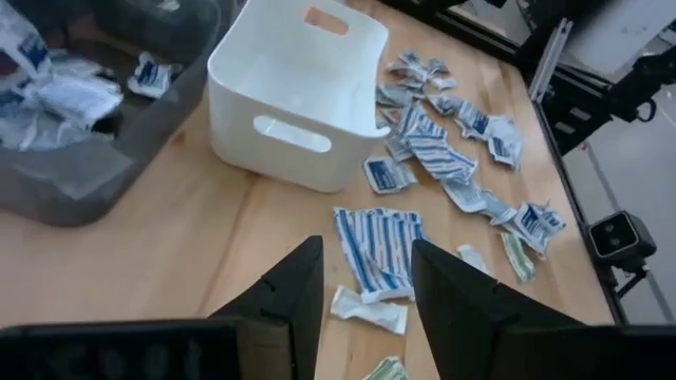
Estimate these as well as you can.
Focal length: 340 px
### Straight-line distance, gripper fingertips to the small white packet seen at column 386, row 315? Answer in a sentence.
The small white packet seen at column 386, row 315 is located 6.3 inches from the end effector's fingertips.

